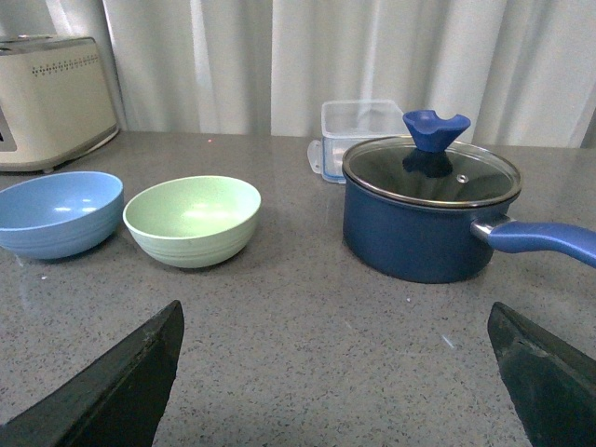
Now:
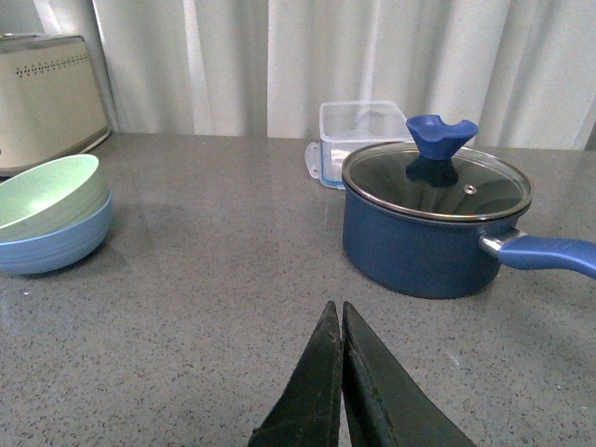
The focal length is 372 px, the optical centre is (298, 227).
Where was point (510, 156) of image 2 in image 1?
[507, 153]
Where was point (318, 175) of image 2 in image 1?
[320, 170]
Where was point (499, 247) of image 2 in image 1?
[489, 231]
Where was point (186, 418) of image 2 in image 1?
[197, 386]
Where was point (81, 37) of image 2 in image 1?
[92, 39]
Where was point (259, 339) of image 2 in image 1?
[264, 318]
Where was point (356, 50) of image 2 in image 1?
[357, 51]
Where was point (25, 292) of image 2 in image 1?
[43, 277]
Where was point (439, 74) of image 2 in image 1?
[437, 73]
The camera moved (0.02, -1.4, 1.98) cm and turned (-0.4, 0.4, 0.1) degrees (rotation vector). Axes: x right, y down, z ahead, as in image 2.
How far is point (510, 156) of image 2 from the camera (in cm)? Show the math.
Same point in image 1: (507, 153)
Lens distortion: small
Corrected for the turn = (507, 153) rotated by (0.4, -0.4, -0.1) degrees = (504, 150)
Parallax in x = 504 - 510 = -6 px, too small to triangulate
Estimated depth: about 64.3 cm
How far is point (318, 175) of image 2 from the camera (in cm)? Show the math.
Same point in image 1: (320, 170)
Lens distortion: small
Corrected for the turn = (320, 170) rotated by (0.4, -0.4, -0.1) degrees = (317, 167)
Parallax in y = 167 - 175 = -8 px, too small to triangulate
Estimated depth: about 55.2 cm
